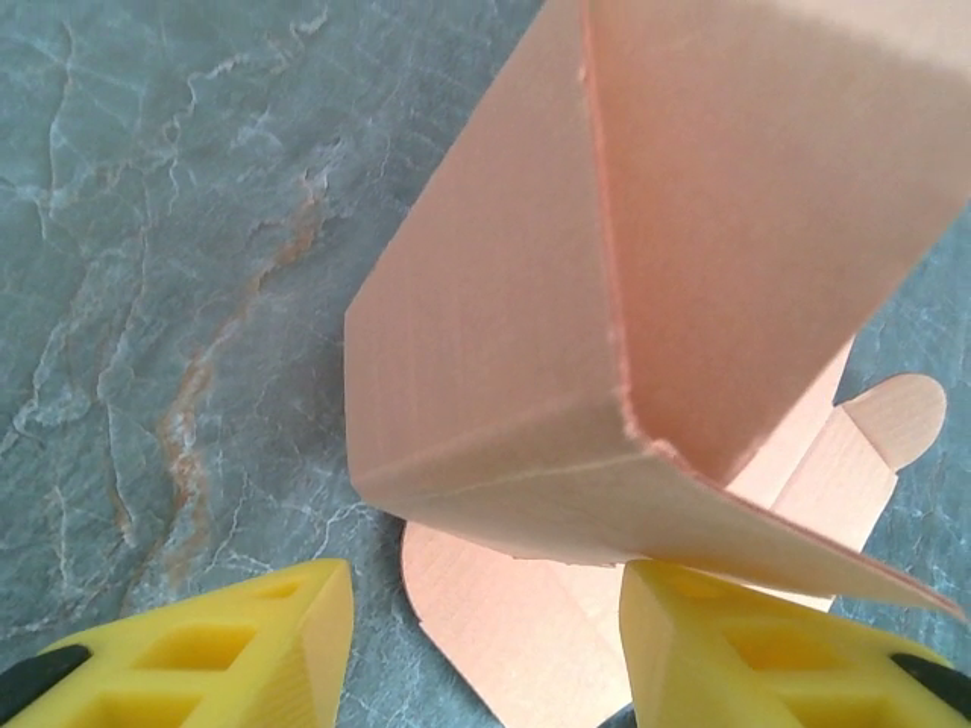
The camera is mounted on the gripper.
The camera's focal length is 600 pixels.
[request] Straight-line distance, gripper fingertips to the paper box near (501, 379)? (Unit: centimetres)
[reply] 4.0 cm
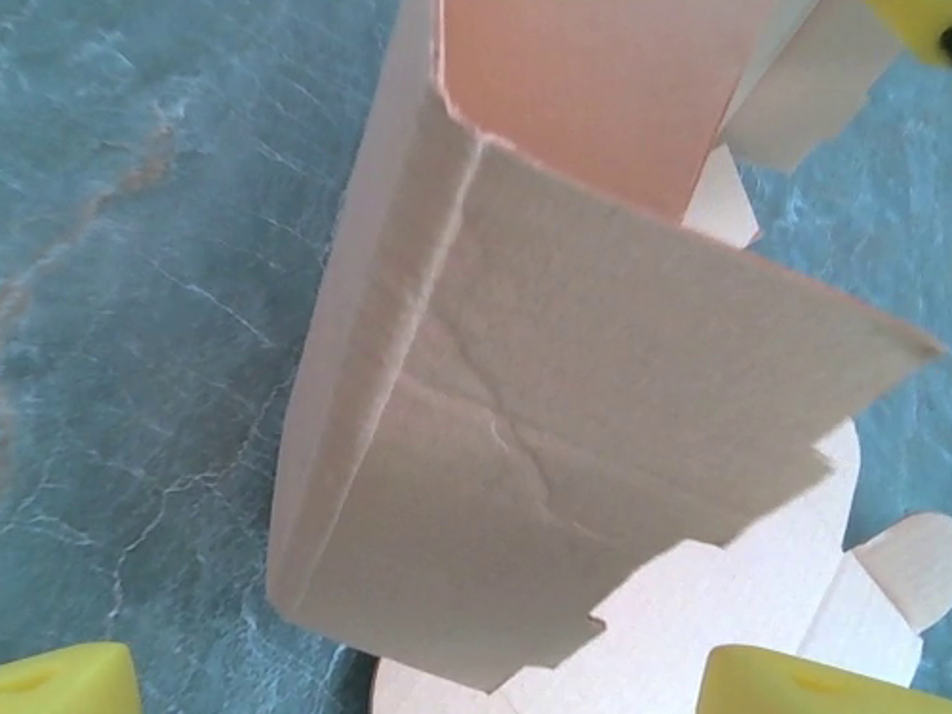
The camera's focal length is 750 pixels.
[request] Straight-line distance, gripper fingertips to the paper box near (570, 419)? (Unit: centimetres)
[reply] 4.1 cm
